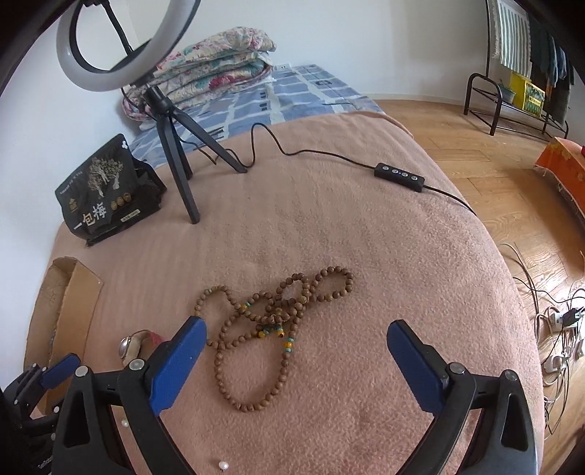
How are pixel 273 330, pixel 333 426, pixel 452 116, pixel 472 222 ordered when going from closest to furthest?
pixel 333 426
pixel 273 330
pixel 472 222
pixel 452 116

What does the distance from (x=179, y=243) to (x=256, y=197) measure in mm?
121

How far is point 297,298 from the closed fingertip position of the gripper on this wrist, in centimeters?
6.1

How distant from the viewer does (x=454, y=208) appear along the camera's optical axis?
224 mm

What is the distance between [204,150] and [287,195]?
0.904 ft

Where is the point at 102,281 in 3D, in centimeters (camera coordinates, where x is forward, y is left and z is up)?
(26.1, 30.9, -4.4)

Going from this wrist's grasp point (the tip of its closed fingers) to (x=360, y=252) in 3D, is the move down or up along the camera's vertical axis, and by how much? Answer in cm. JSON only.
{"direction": "up", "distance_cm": 3.8}

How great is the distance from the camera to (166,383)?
0.065 meters

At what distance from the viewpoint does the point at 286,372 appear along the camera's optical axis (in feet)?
0.528

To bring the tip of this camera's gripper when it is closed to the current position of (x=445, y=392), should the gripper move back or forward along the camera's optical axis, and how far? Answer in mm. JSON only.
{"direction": "back", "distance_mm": 76}

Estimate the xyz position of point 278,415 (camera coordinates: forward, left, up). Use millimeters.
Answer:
(143, 13, -128)

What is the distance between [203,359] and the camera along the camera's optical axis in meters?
0.178

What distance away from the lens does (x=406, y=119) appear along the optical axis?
1.028 metres

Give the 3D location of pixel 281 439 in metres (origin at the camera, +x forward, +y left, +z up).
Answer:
(0.131, 0.010, -0.145)

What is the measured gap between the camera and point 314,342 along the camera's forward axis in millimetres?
174

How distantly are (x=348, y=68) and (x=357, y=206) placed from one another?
1.444m

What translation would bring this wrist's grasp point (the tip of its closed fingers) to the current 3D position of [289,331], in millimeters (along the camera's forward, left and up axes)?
(48, 5, -28)

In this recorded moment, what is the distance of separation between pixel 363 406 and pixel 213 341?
141 millimetres

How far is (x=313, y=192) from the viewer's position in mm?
275

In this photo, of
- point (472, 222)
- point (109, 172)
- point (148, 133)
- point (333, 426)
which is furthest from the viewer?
point (148, 133)

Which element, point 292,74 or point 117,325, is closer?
point 117,325

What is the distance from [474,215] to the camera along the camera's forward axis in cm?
22.1

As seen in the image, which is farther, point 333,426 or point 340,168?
point 340,168

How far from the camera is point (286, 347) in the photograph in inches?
6.73

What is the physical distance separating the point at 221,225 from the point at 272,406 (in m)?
0.215

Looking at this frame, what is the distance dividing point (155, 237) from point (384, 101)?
5.334ft

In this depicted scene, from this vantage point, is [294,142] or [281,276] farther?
[294,142]
